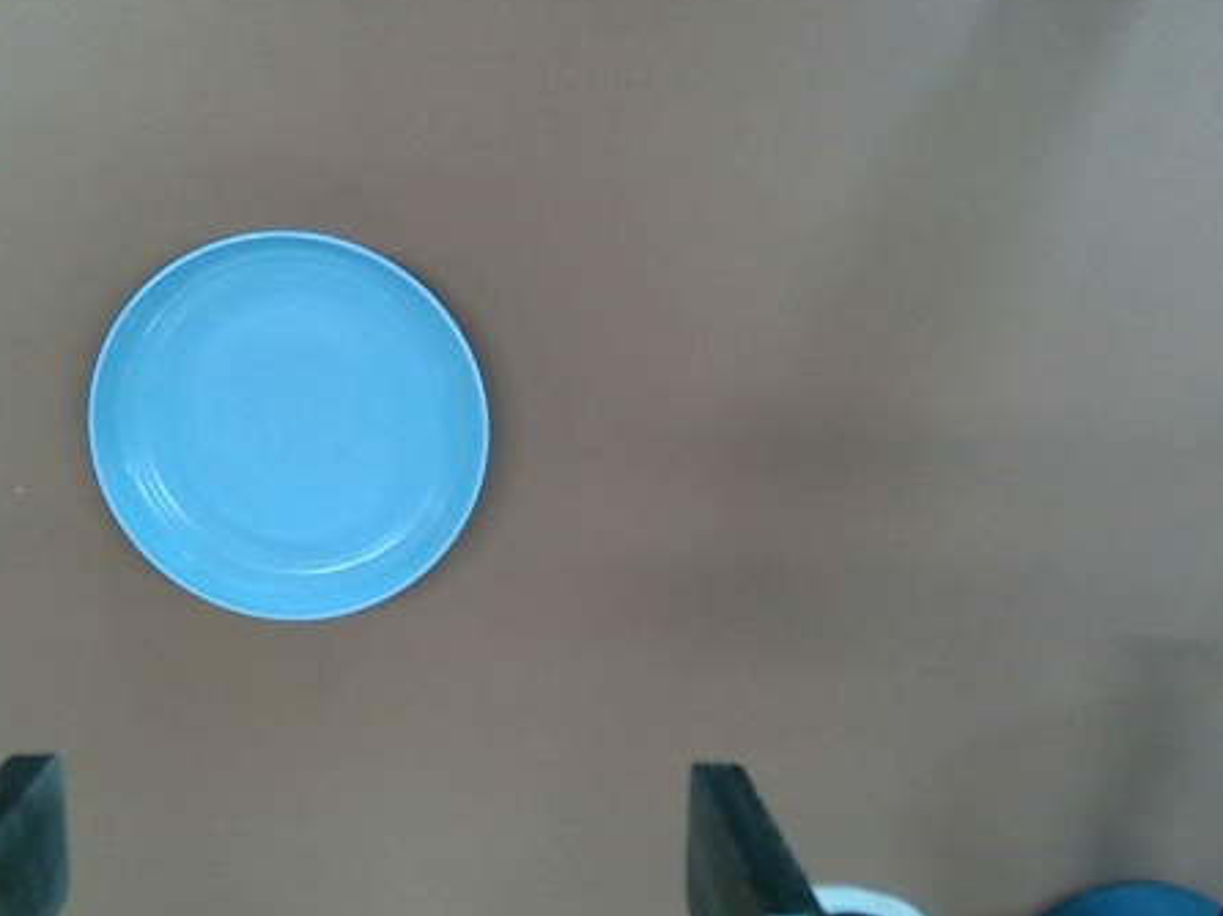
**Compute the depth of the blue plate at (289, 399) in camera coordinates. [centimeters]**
54.4 centimeters, roughly.

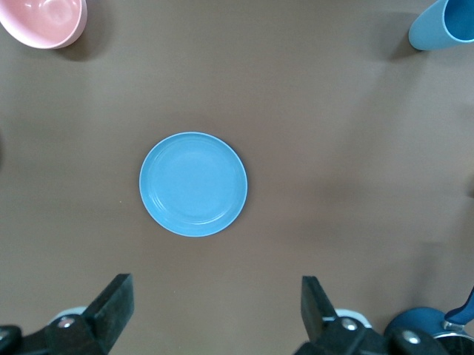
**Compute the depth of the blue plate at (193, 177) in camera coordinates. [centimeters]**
54.3 centimeters, roughly.

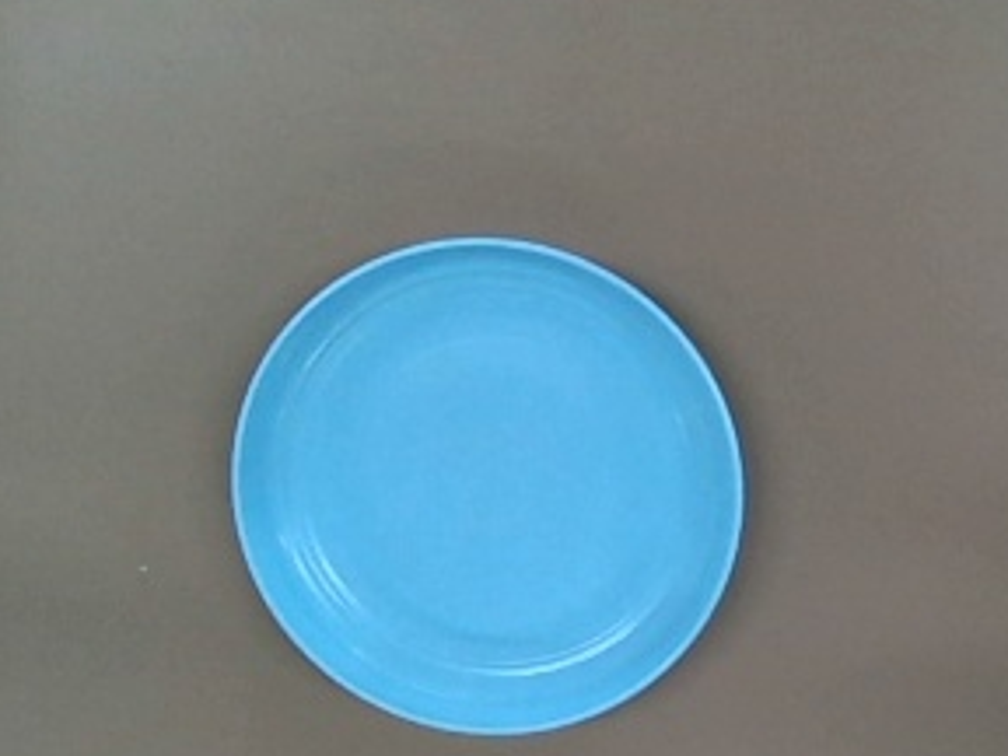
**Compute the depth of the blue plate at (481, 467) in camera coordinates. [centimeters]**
54.4 centimeters, roughly.

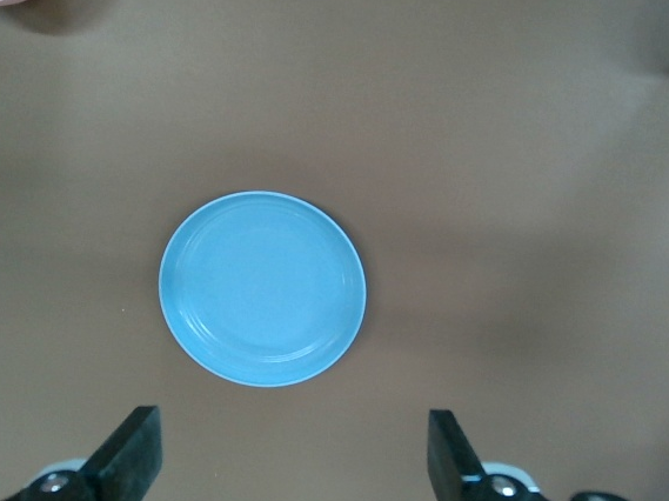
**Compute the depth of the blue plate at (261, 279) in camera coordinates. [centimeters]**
45.3 centimeters, roughly.

